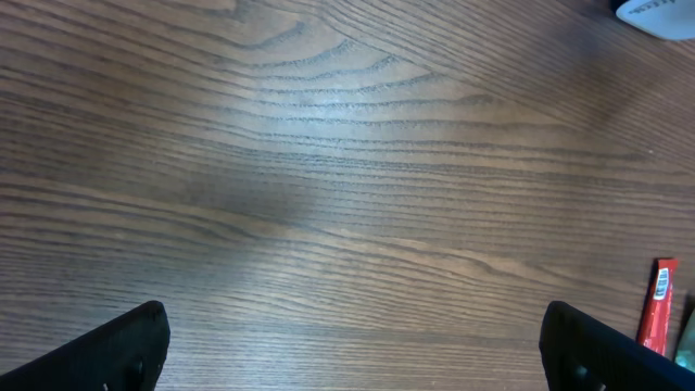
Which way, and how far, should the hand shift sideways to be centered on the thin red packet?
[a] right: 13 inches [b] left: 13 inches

a

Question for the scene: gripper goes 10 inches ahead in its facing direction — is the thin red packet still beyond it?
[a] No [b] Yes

a

